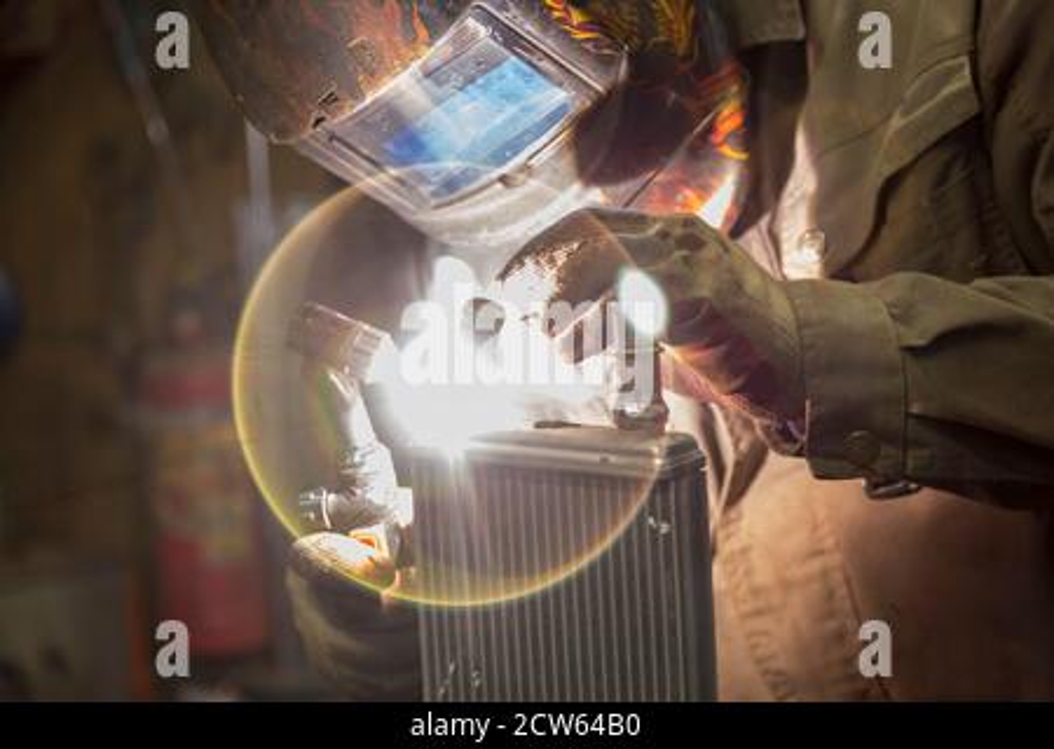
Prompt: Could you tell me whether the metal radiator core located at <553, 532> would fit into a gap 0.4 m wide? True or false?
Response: true

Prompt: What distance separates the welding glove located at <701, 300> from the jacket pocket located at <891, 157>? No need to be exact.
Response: 0.2 m

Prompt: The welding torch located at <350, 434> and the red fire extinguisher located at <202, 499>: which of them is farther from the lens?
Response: the red fire extinguisher

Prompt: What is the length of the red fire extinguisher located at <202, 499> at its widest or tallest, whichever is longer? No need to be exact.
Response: 0.4 m

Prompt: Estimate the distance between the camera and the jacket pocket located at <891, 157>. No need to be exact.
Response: 1.2 m

